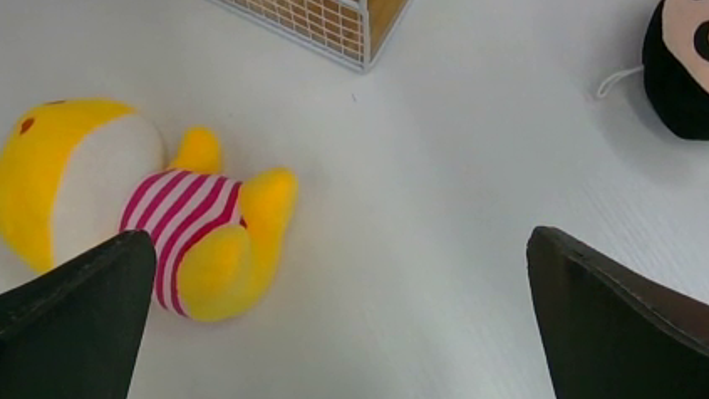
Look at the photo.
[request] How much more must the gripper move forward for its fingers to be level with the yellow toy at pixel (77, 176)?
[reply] Around 0.141 m
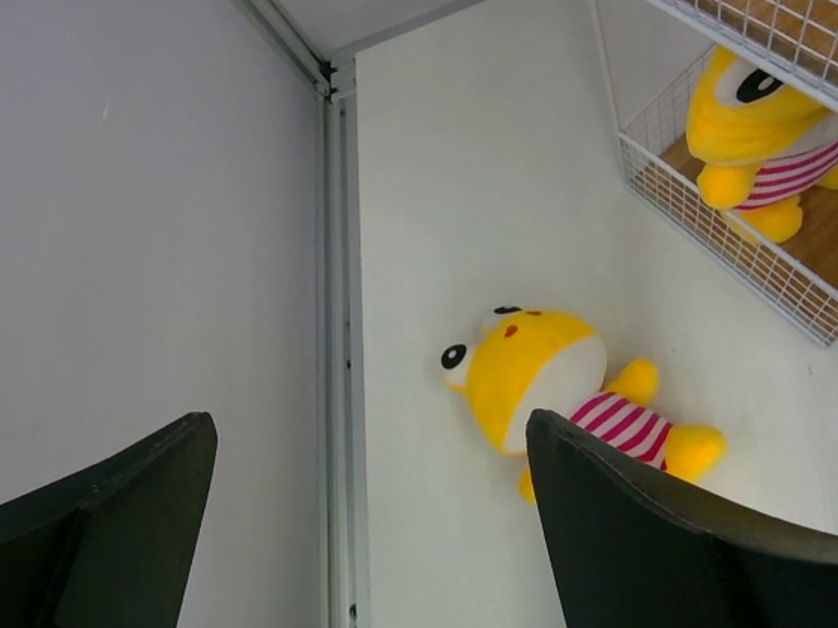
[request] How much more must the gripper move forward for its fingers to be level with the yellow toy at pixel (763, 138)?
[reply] Around 0.223 m
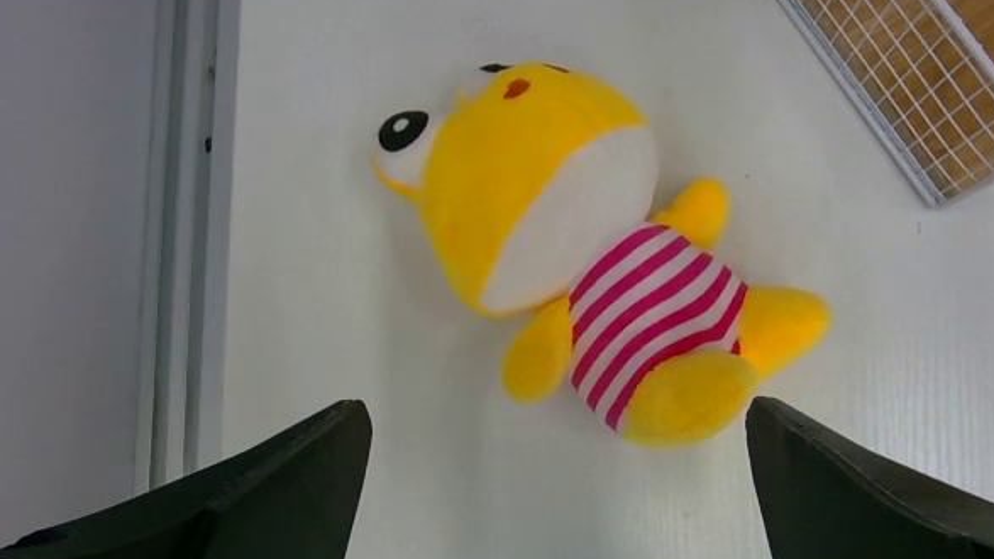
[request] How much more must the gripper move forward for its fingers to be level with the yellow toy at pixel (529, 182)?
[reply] Around 0.119 m
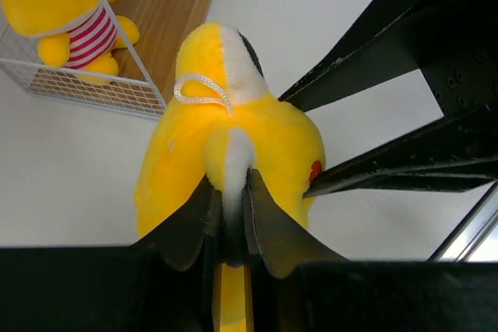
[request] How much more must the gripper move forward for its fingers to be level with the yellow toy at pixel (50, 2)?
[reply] Around 0.234 m
